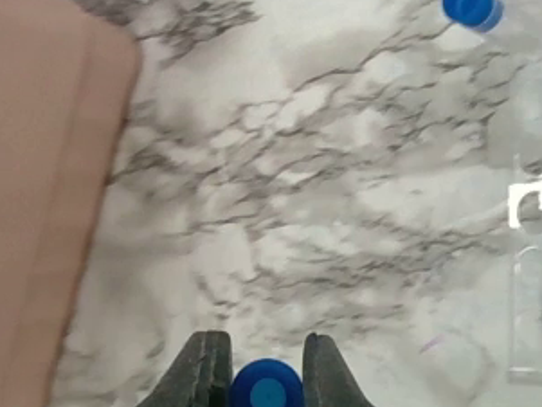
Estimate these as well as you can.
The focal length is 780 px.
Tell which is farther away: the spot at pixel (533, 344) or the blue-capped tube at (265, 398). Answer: spot at pixel (533, 344)
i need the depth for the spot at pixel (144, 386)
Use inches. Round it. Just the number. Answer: 17
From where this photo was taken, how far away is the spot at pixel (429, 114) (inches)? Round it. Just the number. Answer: 13
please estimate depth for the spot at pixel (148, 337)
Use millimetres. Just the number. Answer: 425
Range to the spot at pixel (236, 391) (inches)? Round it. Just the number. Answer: 5
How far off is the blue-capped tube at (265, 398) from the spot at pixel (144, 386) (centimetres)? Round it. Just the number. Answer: 32
